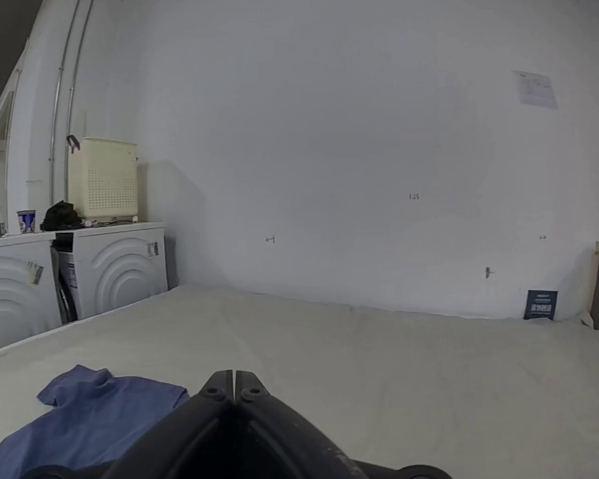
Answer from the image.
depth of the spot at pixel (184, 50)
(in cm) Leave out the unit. 135.5
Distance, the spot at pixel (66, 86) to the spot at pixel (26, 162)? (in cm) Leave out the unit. 68.0
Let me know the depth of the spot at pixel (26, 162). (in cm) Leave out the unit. 111.4
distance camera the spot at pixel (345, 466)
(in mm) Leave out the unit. 50
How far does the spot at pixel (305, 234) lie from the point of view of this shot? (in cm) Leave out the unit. 121.9
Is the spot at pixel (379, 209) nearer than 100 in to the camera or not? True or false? True.
